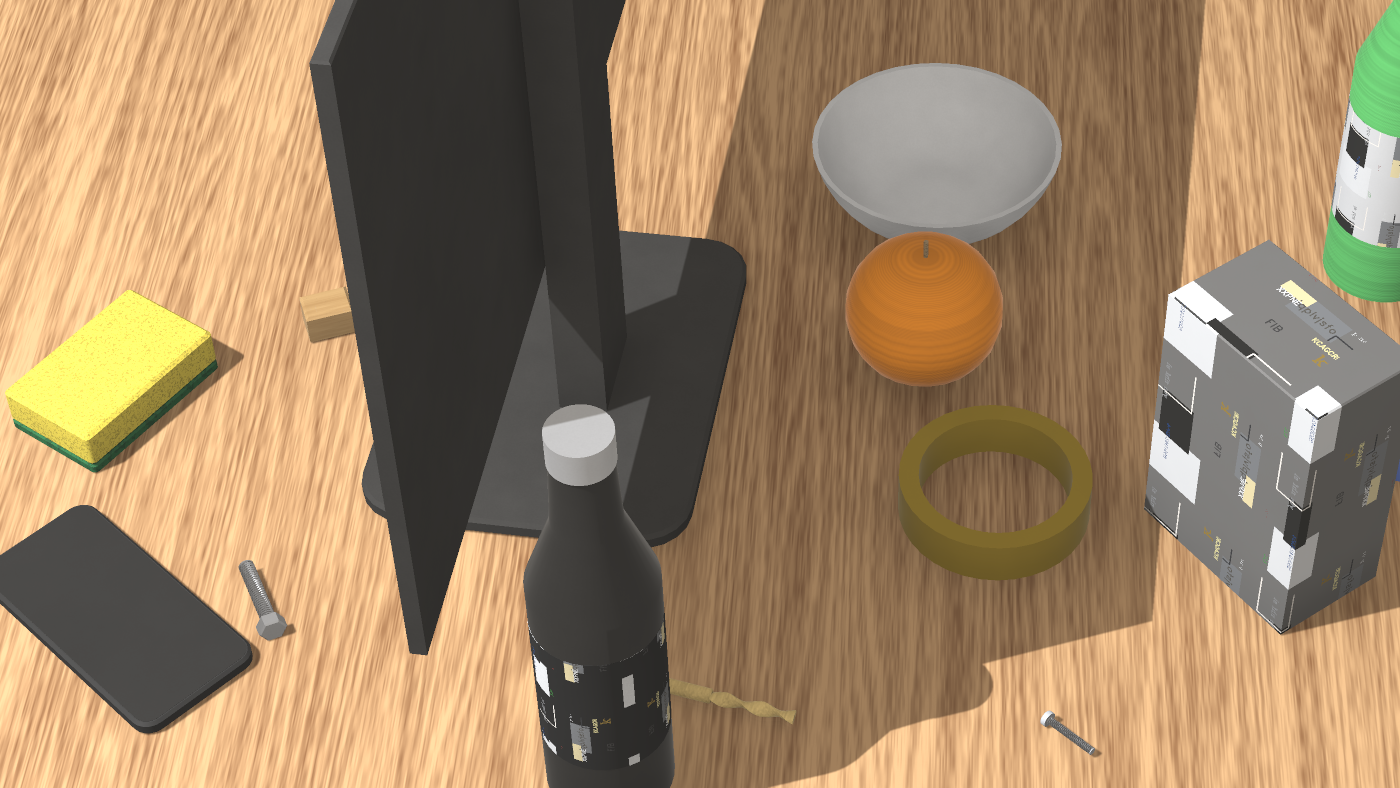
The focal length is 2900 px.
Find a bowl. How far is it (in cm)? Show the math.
Position in the image: (936, 150)
Endpoints: (812, 144), (1059, 159)
Size in pixels = √((1059 - 812)² + (159 - 144)²) = 247 px
Physical size ≈ 13.5 cm
Depth = focal length · physical size / size in pixels = 2900 · 13.5 / 247 = 158.5 cm
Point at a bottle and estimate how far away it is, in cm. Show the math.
Position in the image: (596, 620)
Endpoints: (526, 603), (662, 593)
Size in pixels = √((662 - 526)² + (603 - 593)²) = 136 px
Physical size ≈ 5.8 cm
Depth = focal length · physical size / size in pixels = 2900 · 5.8 / 136 = 123.7 cm
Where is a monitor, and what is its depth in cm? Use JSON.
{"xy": [460, 260], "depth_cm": 125.4}
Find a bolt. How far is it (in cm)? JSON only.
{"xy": [1065, 731], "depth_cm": 135.1}
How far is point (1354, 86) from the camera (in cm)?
147.4
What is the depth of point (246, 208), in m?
1.63
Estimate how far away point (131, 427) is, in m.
1.50
